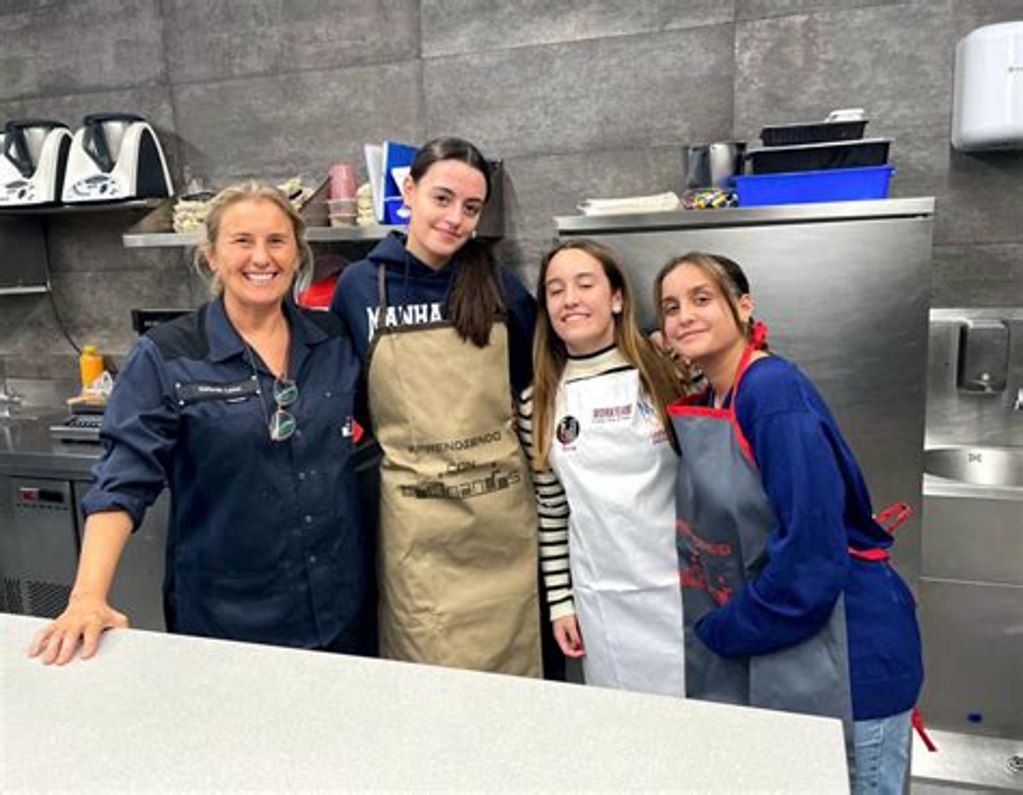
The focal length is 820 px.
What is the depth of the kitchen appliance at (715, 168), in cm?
240.5
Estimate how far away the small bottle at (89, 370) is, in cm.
342.4
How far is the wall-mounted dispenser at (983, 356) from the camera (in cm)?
250.4
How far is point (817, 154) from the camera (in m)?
2.084
